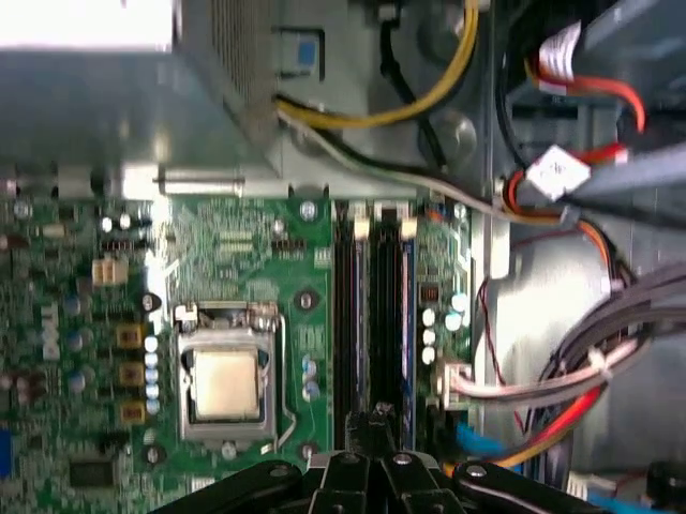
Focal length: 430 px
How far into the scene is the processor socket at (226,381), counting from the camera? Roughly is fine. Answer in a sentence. The processor socket at (226,381) lies at roughly 20 cm from the camera.
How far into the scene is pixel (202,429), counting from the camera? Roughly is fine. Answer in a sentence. Pixel (202,429) lies at roughly 20 cm from the camera.
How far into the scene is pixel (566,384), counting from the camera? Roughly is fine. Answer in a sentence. Pixel (566,384) lies at roughly 16 cm from the camera.
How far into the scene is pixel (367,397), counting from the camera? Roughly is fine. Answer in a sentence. Pixel (367,397) lies at roughly 20 cm from the camera.
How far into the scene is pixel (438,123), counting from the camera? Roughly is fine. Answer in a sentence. Pixel (438,123) lies at roughly 21 cm from the camera.
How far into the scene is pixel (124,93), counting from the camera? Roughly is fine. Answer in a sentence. Pixel (124,93) lies at roughly 8 cm from the camera.
